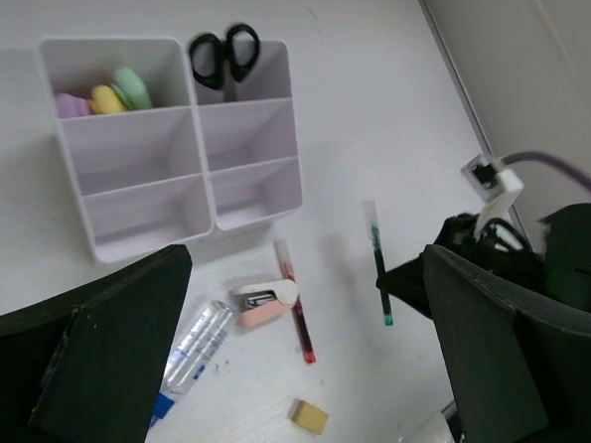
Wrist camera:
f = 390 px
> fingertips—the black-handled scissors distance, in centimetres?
about 24.0 centimetres
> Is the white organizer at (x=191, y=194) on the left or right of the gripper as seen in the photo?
left
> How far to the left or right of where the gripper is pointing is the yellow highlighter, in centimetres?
left: 15.0 centimetres
